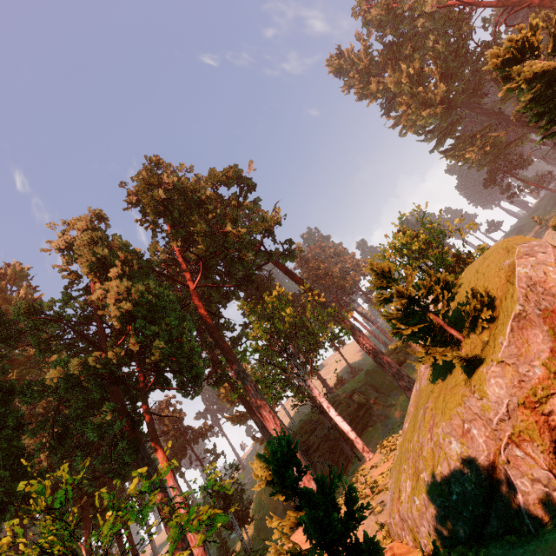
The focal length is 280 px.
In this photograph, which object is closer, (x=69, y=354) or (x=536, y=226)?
(x=69, y=354)

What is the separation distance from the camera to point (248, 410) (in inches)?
1085

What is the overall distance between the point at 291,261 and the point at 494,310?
26.0m

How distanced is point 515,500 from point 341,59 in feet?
290

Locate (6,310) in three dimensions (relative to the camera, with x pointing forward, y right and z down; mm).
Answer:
(49500, -48340, 5801)

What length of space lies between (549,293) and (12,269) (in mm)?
80862

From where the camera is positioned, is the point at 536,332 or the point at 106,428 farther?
the point at 106,428

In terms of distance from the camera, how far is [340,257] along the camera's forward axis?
77.2 meters

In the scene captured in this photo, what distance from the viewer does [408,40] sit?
5600 cm

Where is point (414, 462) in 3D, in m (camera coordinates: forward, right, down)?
(7.83, 3.85, 5.20)

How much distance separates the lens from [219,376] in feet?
89.6

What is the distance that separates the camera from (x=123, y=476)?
18.2 meters

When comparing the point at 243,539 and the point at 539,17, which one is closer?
the point at 243,539

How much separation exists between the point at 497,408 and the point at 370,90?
77.9m

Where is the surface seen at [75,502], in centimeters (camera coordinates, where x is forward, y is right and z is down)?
(3067, -2238, 2478)

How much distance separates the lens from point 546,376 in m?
5.71

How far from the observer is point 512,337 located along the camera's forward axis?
6324 mm

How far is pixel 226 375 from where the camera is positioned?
89.4ft

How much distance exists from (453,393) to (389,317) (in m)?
2.63

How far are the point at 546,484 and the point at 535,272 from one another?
472 cm

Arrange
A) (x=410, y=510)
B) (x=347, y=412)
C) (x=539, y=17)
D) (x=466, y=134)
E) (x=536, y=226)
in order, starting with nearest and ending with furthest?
(x=410, y=510) → (x=347, y=412) → (x=539, y=17) → (x=466, y=134) → (x=536, y=226)

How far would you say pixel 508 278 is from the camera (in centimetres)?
769

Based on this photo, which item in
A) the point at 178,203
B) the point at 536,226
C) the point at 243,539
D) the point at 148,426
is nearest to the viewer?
the point at 148,426
